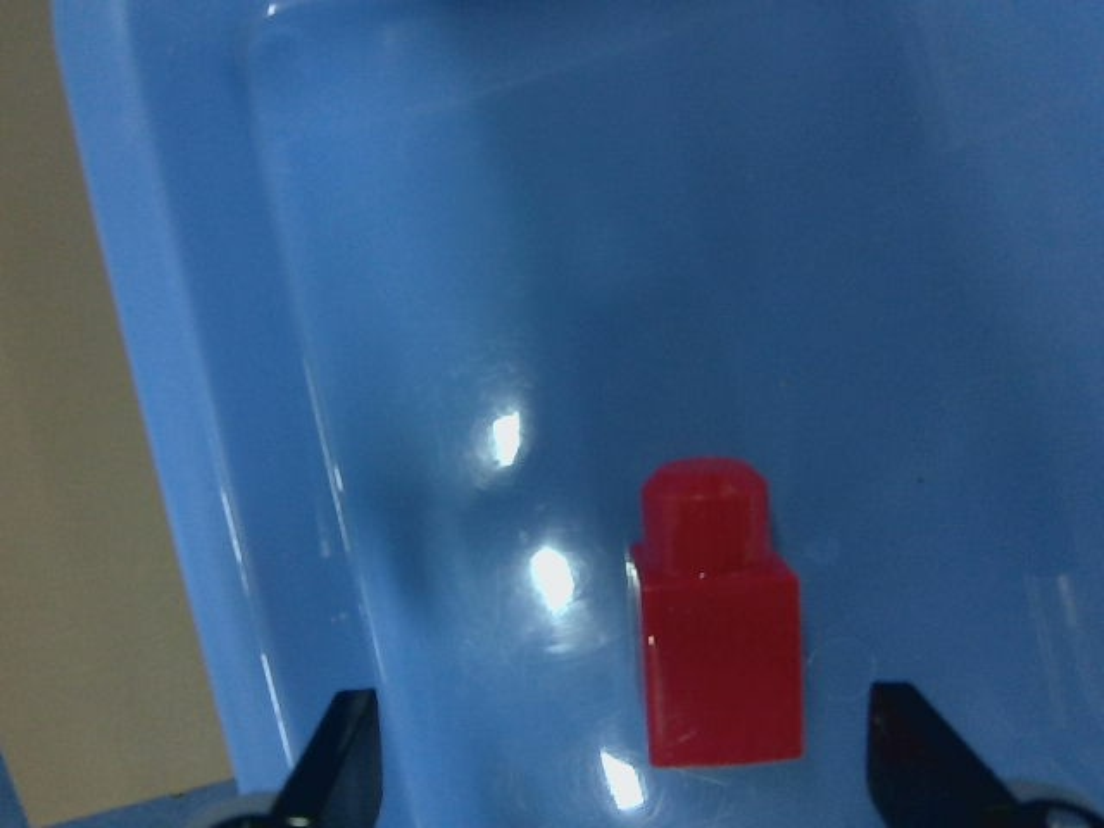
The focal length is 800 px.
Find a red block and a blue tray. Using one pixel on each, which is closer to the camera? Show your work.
Red block: at (718, 594), depth ≈ 15.9 cm
Blue tray: at (457, 266), depth ≈ 17.9 cm
Comparison: 15.9 < 17.9
Answer: red block
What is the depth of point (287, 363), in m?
0.176
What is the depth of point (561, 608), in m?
0.189
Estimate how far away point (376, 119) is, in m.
0.175
